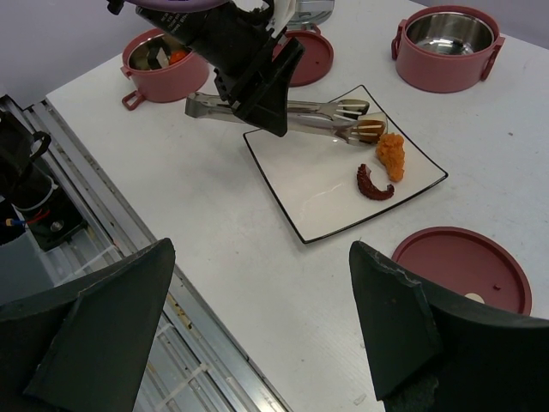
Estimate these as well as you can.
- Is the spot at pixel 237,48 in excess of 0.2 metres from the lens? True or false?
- true
